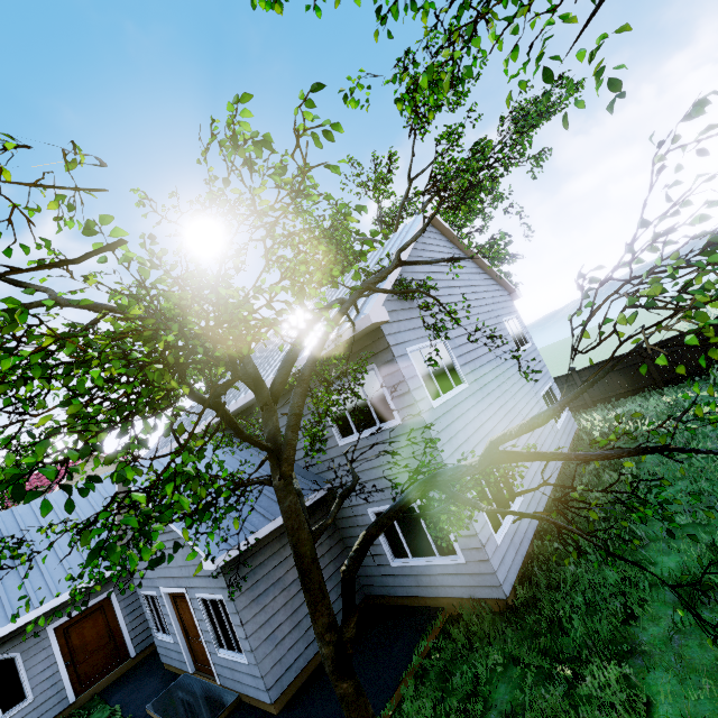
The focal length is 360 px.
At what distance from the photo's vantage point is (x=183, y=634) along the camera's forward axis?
30.2ft

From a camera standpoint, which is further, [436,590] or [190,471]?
[436,590]

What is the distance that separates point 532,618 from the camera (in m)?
6.08

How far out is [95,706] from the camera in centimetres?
1018

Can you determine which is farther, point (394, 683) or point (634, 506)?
point (394, 683)

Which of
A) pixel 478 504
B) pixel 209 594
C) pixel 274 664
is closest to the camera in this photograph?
pixel 478 504

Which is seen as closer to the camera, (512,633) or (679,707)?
(679,707)

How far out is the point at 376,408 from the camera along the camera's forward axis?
7883mm

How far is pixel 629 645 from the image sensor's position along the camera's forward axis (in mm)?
4965

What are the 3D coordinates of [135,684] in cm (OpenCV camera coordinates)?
(-644, 938, 1034)

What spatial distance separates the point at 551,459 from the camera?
235cm

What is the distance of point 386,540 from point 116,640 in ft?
33.8

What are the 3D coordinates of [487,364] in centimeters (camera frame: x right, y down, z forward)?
(377, 15, 1054)

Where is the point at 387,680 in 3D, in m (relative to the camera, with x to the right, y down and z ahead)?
(0.51, 5.75, 6.42)

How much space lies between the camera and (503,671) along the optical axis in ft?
18.2

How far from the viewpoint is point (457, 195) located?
17.5ft

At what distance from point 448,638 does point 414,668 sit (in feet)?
2.76

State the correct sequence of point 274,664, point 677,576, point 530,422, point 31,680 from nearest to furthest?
1. point 530,422
2. point 677,576
3. point 274,664
4. point 31,680

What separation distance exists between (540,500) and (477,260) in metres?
8.43

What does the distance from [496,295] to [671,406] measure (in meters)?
6.95

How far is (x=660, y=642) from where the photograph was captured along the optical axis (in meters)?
4.93

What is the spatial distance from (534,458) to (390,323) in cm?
553

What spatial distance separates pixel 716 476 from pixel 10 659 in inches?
729
